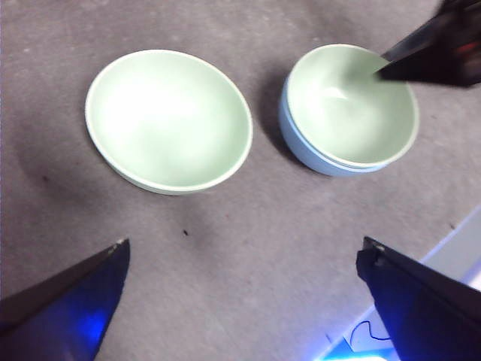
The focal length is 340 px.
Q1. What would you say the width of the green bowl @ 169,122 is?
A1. 13.7cm

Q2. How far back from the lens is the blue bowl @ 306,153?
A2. 34.5cm

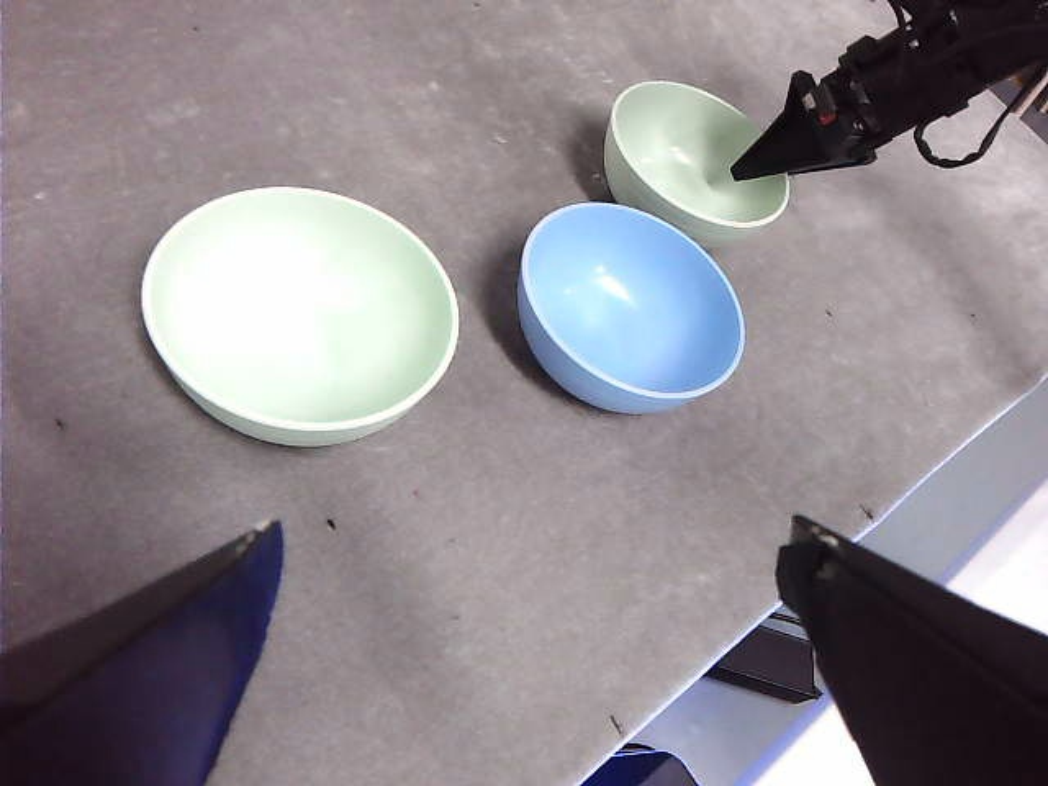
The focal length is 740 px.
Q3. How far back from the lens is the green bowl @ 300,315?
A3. 39.1cm

